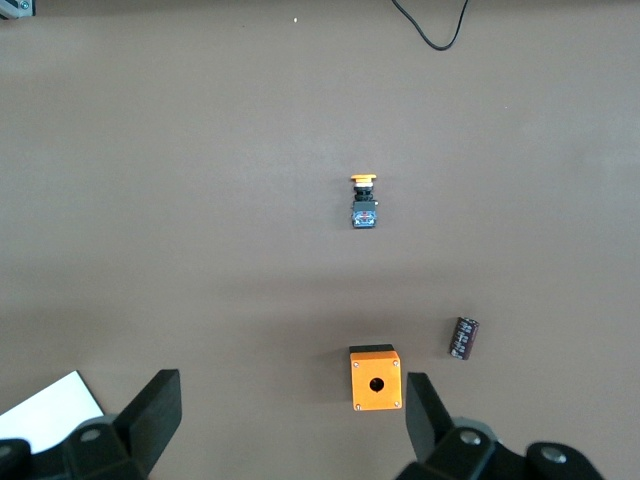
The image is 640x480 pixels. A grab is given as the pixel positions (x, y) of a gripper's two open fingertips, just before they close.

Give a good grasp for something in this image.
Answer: [[344, 376], [402, 375]]

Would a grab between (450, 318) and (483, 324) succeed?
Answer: Yes

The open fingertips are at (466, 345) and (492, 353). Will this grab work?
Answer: No

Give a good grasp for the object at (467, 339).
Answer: [[451, 357], [468, 312]]

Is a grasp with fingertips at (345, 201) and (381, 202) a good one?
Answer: Yes

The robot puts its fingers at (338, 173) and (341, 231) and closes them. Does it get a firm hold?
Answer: No

